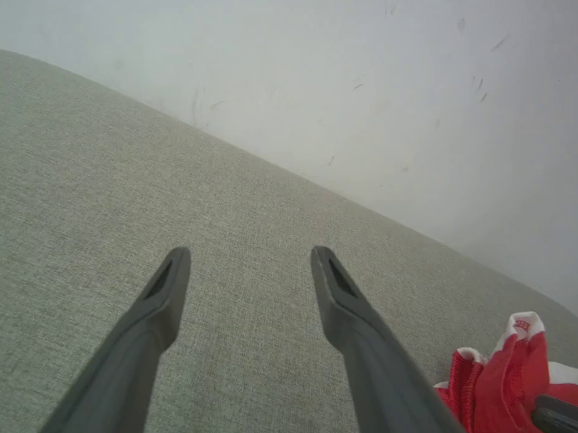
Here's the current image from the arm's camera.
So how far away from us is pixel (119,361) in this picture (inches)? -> Roughly 2 in.
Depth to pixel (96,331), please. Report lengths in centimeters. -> Pixel (96,331) sits about 16 cm away.
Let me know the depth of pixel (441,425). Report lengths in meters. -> Approximately 0.05 m.
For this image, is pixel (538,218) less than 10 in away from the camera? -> nope
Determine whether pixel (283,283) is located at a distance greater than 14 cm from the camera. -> yep
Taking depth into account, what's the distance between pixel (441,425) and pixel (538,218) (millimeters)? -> Best guess: 712 mm.
